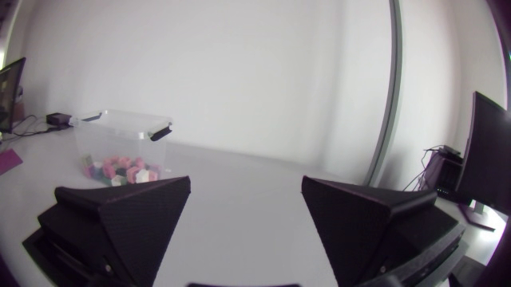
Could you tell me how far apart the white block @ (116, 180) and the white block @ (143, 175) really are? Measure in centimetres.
10.3

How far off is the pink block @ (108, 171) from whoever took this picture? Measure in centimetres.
38.9

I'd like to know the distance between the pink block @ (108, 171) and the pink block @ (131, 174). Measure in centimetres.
9.0

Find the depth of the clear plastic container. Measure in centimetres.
36.6

